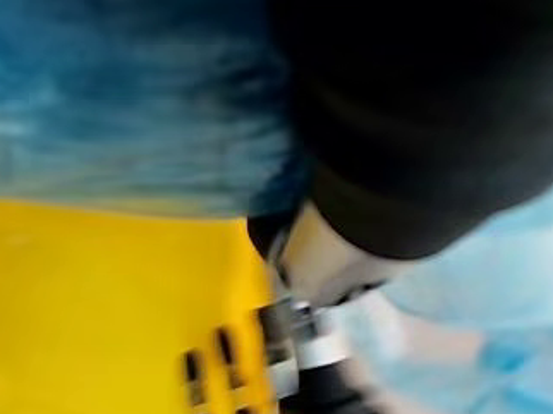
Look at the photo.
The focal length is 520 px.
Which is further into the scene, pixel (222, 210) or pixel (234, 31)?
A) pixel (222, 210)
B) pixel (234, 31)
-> A
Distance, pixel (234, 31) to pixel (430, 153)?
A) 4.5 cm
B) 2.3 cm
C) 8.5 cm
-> A
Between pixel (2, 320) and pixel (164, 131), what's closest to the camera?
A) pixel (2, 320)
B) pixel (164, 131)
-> B
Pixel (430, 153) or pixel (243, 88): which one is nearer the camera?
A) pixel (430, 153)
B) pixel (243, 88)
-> A
